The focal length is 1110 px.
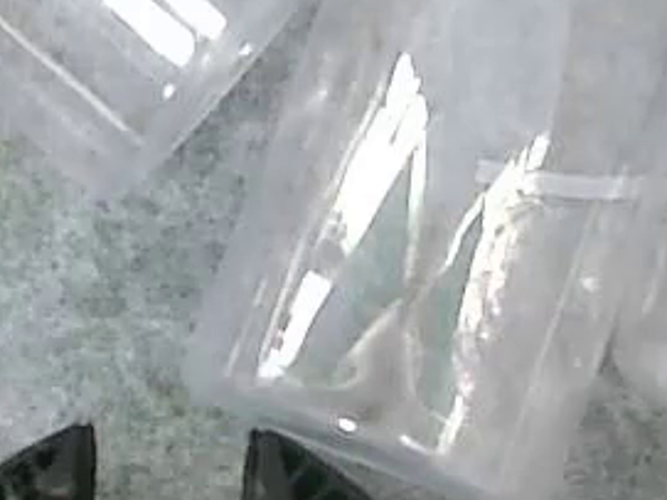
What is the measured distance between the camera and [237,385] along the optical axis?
139 mm

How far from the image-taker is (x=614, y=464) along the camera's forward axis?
151 mm

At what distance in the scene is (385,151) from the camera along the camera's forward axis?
144 mm

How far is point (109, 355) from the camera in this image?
0.137 m

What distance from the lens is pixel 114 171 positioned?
13.9 cm

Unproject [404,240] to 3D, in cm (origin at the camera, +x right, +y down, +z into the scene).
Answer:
(0.9, -0.1, 14.3)

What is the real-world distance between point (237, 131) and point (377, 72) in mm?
20

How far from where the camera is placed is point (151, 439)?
138mm

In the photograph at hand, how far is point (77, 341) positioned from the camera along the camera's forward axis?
13.7 cm

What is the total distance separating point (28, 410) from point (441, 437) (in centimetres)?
5.2

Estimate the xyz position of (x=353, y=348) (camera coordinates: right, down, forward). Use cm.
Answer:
(0.2, 1.3, 14.2)

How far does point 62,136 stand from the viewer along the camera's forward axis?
5.44 inches

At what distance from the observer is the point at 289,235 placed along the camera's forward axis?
0.142 meters

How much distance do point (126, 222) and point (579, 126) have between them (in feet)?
0.194

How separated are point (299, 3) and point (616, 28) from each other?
0.042 metres

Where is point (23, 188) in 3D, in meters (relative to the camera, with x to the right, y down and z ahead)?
(-0.039, -0.008, 0.137)
